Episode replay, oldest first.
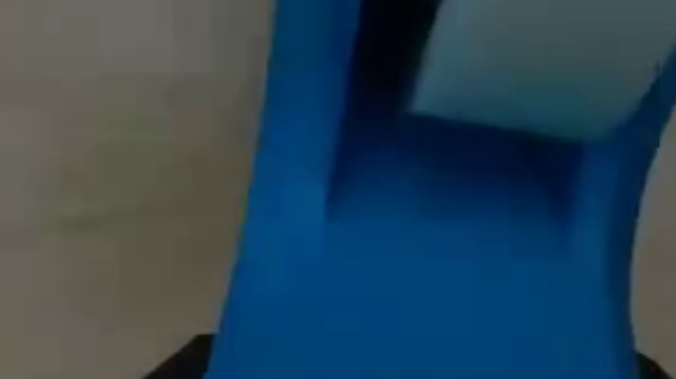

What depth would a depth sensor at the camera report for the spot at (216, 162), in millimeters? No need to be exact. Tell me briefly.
About 142 millimetres from the camera.
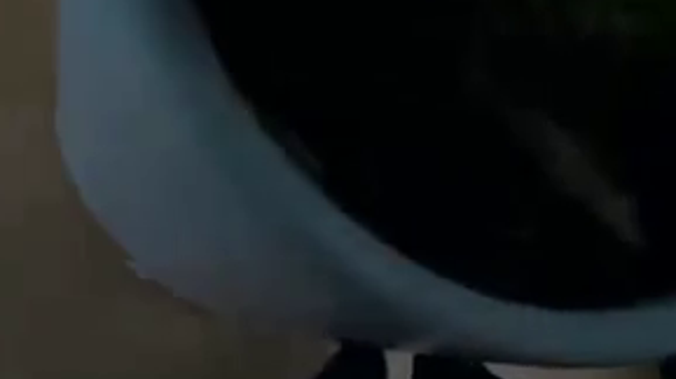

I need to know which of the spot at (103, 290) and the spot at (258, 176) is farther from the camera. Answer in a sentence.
The spot at (103, 290) is farther.
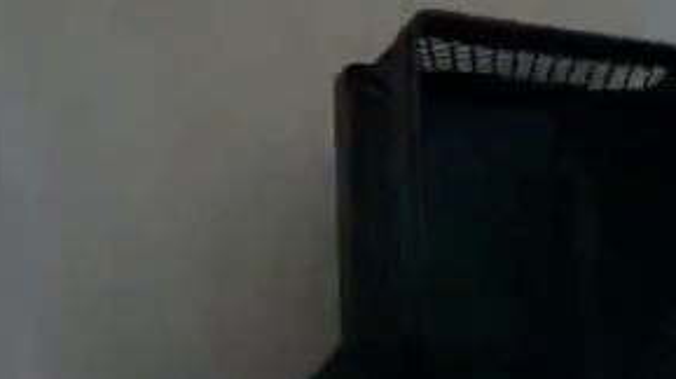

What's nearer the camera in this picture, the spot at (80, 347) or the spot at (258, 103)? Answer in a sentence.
The spot at (80, 347) is nearer.
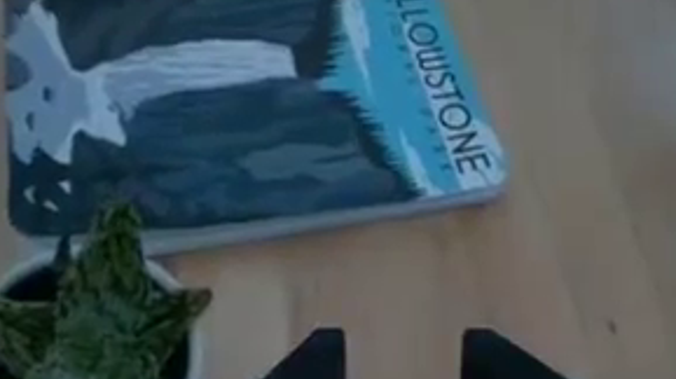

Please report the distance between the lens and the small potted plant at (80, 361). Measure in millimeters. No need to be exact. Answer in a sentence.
I'd estimate 217 millimetres.
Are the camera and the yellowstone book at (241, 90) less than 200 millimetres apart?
Nope.
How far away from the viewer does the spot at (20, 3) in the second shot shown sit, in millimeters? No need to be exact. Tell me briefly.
Estimated at 114 millimetres.
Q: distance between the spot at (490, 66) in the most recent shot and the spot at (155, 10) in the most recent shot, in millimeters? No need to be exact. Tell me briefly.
172 millimetres
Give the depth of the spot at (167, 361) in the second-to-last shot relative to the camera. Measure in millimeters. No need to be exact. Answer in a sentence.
It's roughly 269 millimetres from the lens.
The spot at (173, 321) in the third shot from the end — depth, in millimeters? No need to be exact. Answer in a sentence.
The spot at (173, 321) in the third shot from the end sits about 114 millimetres away.
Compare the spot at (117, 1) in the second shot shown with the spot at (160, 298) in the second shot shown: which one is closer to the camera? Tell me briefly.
the spot at (117, 1) in the second shot shown
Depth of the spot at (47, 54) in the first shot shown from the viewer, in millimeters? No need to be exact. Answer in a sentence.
That's 138 millimetres.
